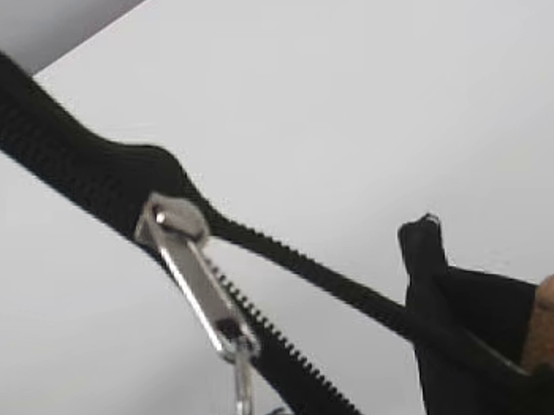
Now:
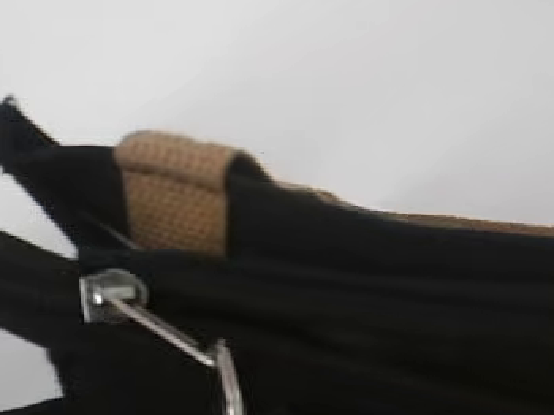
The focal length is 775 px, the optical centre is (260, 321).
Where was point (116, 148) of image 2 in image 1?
[539, 287]
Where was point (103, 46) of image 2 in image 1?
[339, 136]
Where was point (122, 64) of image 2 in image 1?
[357, 155]
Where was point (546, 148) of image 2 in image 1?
out of view
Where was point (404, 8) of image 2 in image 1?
out of view
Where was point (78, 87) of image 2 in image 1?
[308, 171]
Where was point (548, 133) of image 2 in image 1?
out of view
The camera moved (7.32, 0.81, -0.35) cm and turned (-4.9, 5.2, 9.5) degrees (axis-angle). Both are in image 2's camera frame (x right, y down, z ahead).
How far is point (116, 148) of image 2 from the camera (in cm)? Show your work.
Match in image 1: (539, 287)
Lens distortion: small
With the camera's turn undone = (539, 287) rotated by (4.9, -5.2, -9.5) degrees = (450, 183)
Disparity in x = 450 − 116 = 334 px
Pixels from centre = 450 − 260 = 190 px
Depth = (focal length × move right − pixels from centre × move ahead) / disparity = (775 × 7.32 − 190 × (-0.35)) / 334 = (5673 − (-66.5)) / 334 = 5739.5 / 334 = 17.2 cm
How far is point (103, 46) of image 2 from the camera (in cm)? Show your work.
Match in image 1: (339, 136)
Lens distortion: small
With the camera's turn undone = (339, 136) rotated by (4.9, -5.2, -9.5) degrees = (232, 60)
Disparity in x = 232 − 103 = 129 px
Pixels from centre = 232 − 260 = -28 px
Depth = (focal length × move right − pixels from centre × move ahead) / disparity = (775 × 7.32 − (-28) × (-0.35)) / 129 = (5673 − 9.8) / 129 = 5663.2 / 129 = 43.9 cm
